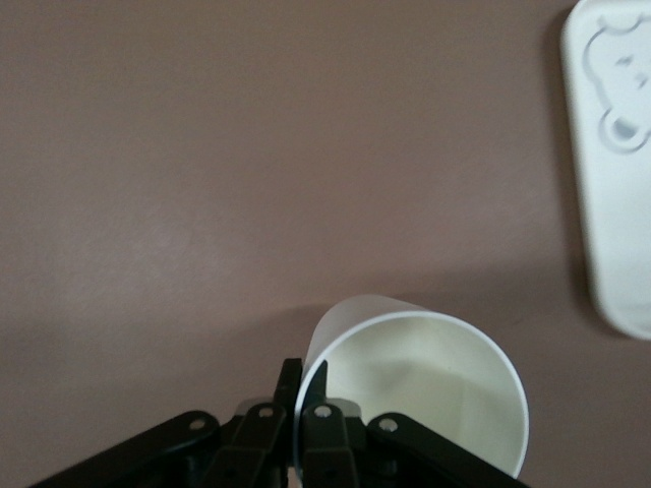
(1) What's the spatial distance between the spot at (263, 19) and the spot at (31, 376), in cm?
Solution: 26.8 cm
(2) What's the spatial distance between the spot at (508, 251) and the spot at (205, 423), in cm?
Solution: 20.7 cm
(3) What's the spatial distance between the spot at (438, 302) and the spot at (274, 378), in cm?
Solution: 11.2 cm
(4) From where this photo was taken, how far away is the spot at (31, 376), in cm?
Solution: 23.9 cm
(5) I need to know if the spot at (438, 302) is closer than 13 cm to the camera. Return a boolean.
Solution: False
